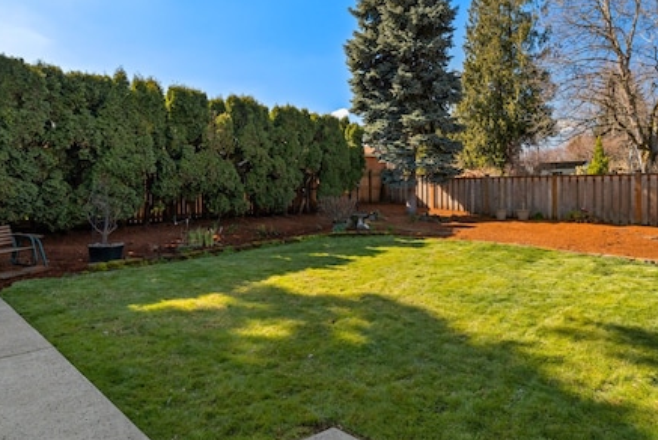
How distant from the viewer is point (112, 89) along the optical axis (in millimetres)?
9597

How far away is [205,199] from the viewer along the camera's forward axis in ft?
38.1

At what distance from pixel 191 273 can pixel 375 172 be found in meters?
12.5

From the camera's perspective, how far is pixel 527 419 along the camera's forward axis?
2.41 meters

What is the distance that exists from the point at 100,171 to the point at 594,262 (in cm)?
968

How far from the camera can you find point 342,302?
189 inches

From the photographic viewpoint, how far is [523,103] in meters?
16.8

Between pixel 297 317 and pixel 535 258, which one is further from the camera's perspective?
pixel 535 258

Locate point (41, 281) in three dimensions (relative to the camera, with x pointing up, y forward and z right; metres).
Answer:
(-0.80, 6.25, -3.89)

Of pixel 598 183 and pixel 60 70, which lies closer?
pixel 60 70

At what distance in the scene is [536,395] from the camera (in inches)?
105

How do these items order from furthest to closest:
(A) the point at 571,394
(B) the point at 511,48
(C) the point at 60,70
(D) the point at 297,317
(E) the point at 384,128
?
1. (B) the point at 511,48
2. (E) the point at 384,128
3. (C) the point at 60,70
4. (D) the point at 297,317
5. (A) the point at 571,394

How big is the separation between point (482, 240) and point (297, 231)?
457cm

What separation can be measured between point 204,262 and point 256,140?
574 centimetres

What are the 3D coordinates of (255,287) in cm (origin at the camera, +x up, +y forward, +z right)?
(-84, 555, -91)

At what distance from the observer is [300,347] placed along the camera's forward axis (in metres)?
3.63

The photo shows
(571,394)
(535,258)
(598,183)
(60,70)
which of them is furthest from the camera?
(598,183)

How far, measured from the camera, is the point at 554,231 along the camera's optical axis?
928cm

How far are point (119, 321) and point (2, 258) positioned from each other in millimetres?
4994

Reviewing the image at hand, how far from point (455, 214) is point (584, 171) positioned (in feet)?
41.6

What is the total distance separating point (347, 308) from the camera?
4587mm

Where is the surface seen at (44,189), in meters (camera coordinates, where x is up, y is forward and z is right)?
(0.65, 8.81, -5.51)

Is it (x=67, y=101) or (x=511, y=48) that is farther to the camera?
(x=511, y=48)
